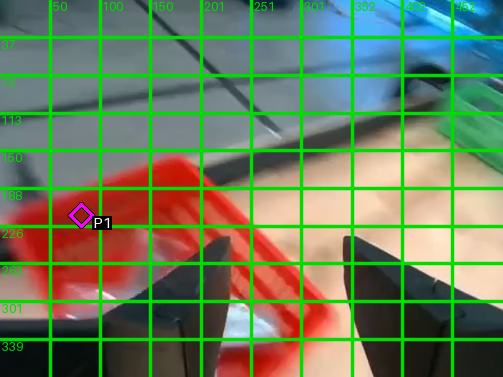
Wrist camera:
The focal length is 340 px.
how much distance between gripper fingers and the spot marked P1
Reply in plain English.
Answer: Looks like 15.4 centimeters.
